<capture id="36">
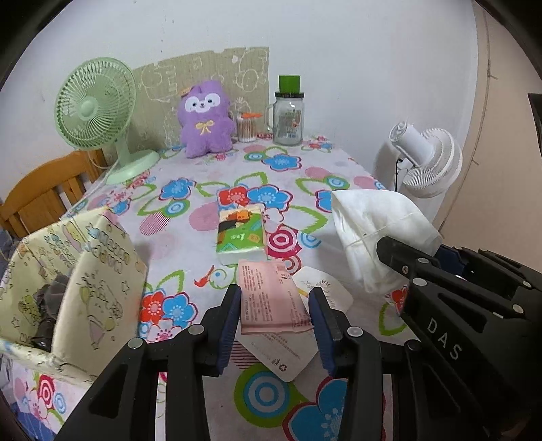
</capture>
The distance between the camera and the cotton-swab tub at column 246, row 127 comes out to 19 in.
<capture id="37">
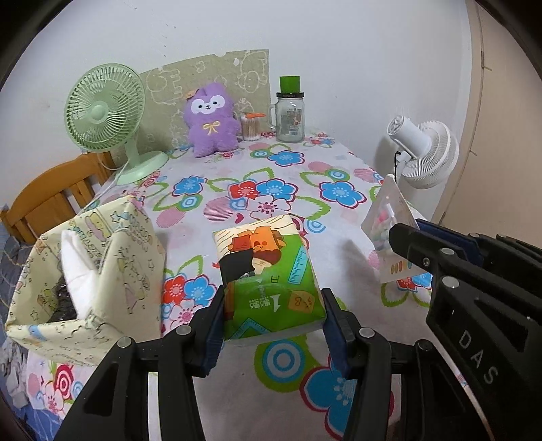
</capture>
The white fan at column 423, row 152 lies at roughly 22 in from the camera.
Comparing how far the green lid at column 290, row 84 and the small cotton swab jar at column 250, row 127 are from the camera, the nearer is the green lid.
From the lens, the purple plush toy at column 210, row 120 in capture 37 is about 18 in away.
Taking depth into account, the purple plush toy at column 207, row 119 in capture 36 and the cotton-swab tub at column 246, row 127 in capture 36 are 5 in apart.
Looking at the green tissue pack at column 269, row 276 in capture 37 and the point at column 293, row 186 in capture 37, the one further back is the point at column 293, row 186 in capture 37.
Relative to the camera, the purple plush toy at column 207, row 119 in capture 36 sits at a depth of 17 in.
